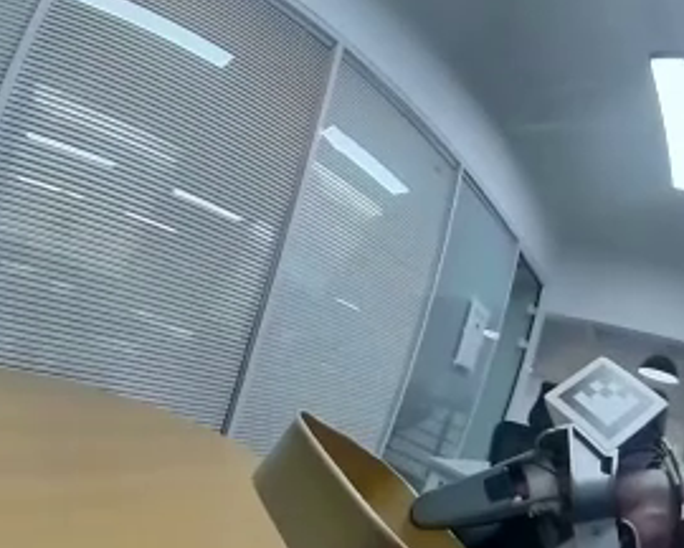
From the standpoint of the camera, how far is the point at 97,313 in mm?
1146

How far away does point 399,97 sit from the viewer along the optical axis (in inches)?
93.30

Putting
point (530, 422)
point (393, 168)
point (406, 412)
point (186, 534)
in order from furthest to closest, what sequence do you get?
1. point (406, 412)
2. point (393, 168)
3. point (530, 422)
4. point (186, 534)

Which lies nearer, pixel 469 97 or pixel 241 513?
pixel 241 513

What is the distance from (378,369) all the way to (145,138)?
175.9 centimetres

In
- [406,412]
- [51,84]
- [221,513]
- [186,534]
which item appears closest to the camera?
[186,534]

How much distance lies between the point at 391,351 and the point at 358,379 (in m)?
0.32

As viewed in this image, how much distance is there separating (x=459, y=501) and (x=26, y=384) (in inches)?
41.55

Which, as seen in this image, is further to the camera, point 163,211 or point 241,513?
point 163,211

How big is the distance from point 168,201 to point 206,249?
0.24 metres

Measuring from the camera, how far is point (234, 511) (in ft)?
1.67

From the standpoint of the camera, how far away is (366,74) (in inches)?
86.83

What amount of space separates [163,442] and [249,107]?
1.42m

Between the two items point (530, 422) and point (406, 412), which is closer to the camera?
point (530, 422)

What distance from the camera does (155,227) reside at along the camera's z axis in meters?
1.32

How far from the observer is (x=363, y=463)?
0.29 m

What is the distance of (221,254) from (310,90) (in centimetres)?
93.4

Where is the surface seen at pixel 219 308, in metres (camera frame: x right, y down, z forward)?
(-0.491, 0.126, 1.519)

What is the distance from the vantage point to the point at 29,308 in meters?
0.97

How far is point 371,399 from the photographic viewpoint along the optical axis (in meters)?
2.32

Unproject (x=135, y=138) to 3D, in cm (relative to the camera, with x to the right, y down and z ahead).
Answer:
(-69.0, -52.8, 126.9)

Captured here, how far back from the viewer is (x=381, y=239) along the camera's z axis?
2.30 metres

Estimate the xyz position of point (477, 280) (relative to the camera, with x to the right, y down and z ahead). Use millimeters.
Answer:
(1061, 23, 3194)
